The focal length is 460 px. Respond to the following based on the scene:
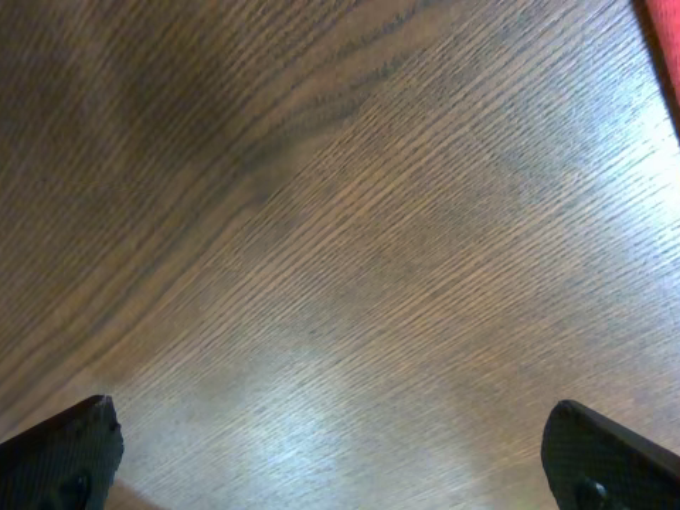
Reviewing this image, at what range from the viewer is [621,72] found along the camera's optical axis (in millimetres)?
136

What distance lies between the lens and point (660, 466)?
0.066 metres

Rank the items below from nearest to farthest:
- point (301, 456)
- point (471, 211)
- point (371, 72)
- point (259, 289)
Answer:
point (371, 72) → point (471, 211) → point (259, 289) → point (301, 456)

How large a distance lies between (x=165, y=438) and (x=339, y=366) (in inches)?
4.24

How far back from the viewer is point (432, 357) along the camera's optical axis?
197 mm

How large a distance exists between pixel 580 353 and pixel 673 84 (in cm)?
10.7

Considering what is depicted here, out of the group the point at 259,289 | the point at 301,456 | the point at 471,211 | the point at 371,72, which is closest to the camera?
the point at 371,72

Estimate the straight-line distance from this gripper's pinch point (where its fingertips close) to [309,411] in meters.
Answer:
0.132

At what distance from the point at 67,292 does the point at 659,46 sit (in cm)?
22.8

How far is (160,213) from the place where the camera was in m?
0.169

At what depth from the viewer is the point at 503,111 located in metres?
0.144

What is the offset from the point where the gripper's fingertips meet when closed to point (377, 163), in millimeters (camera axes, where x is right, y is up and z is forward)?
(14, 65, 60)

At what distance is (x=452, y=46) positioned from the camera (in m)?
0.135

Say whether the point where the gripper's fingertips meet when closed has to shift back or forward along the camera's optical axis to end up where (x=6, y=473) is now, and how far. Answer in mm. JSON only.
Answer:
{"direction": "back", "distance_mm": 33}

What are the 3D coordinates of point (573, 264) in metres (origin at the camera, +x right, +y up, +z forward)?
(0.086, -0.003, 0.170)

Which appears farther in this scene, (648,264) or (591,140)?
(648,264)

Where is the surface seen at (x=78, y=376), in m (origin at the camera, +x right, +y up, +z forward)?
(-0.125, -0.058, 0.217)

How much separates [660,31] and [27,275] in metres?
0.238

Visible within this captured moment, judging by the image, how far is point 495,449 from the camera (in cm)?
22.6

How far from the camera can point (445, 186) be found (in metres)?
0.158

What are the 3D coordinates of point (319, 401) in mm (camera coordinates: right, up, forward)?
(-10, -69, 216)

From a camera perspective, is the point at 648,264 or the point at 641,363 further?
the point at 641,363

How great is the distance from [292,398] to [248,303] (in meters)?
0.057

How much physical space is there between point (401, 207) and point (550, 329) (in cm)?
8.2

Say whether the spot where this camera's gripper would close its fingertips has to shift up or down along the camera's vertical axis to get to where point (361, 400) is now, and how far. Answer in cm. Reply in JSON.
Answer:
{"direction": "down", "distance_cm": 3.3}

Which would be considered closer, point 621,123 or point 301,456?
point 621,123

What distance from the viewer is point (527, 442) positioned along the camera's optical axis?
222 millimetres
